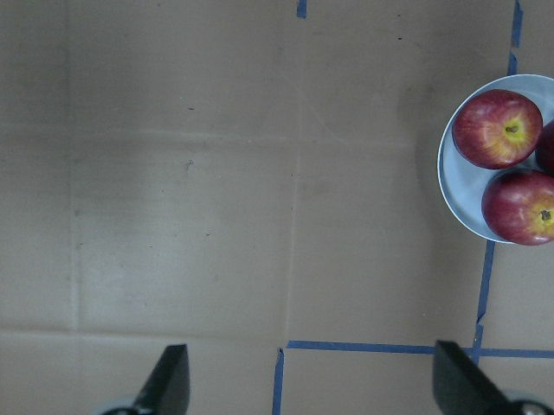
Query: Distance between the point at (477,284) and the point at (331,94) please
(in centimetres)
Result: 28.1 centimetres
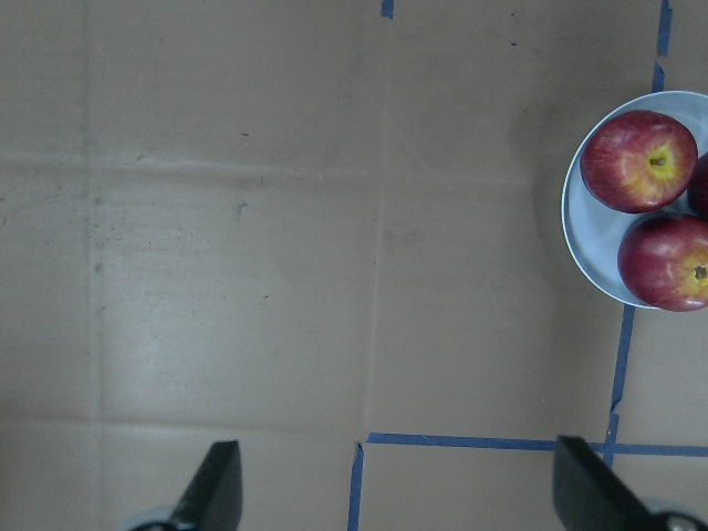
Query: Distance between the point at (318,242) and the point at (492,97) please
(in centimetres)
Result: 19.4 centimetres
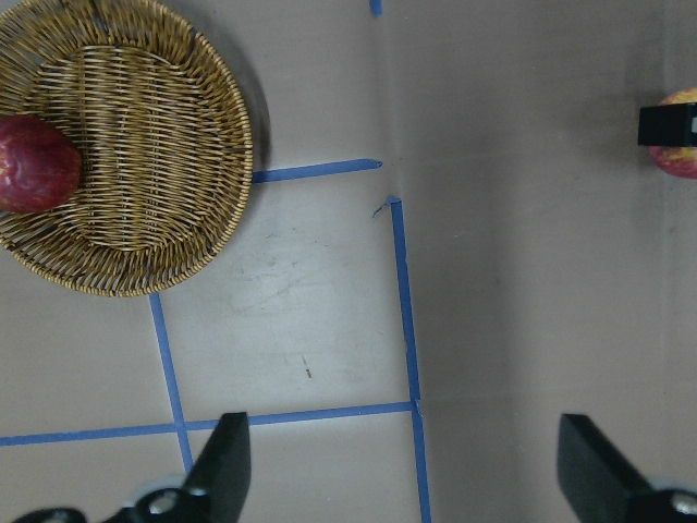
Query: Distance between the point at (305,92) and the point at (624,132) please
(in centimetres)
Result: 27.6 centimetres
